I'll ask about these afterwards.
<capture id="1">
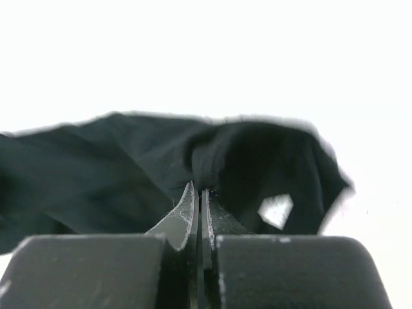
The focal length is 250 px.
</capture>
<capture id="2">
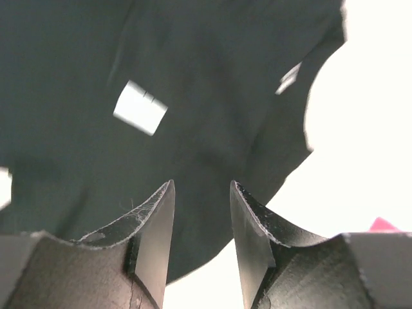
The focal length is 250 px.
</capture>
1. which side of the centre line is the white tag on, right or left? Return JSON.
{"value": "left"}
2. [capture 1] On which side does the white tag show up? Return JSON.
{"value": "right"}
